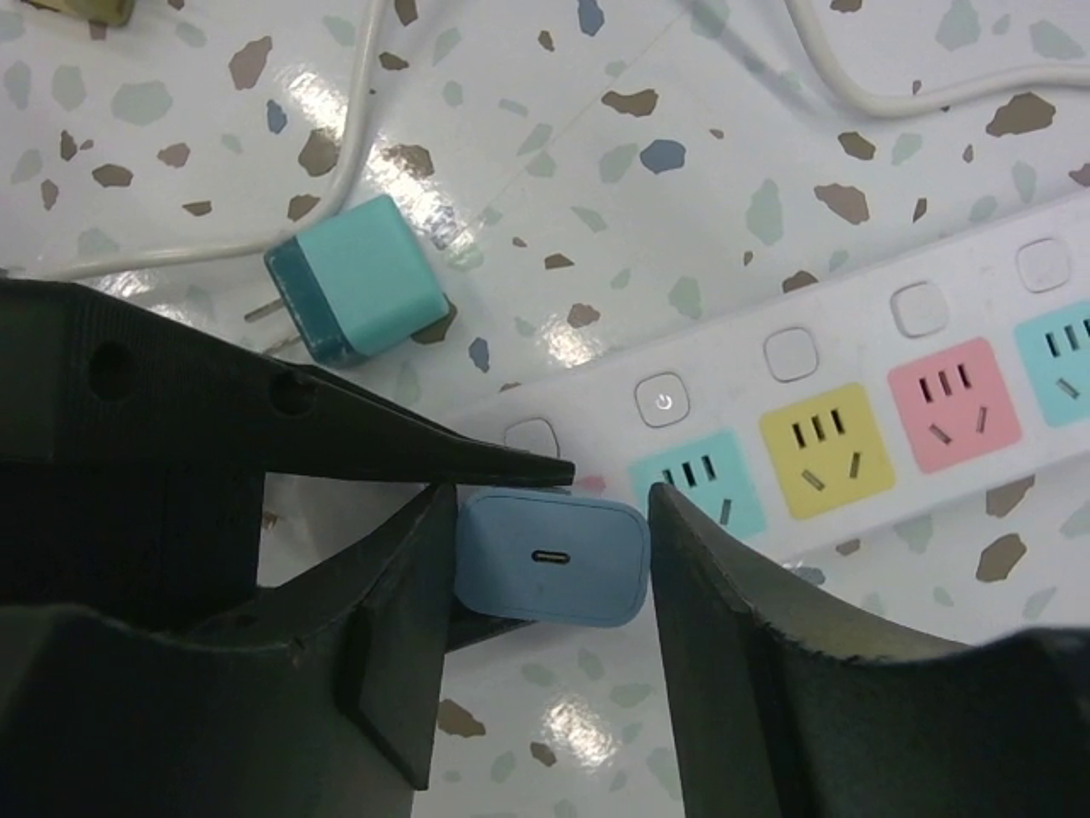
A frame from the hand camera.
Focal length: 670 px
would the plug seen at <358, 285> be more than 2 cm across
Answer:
yes
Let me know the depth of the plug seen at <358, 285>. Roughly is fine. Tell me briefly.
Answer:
Roughly 21 cm from the viewpoint.
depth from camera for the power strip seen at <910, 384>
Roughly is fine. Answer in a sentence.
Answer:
The depth is 20 cm.
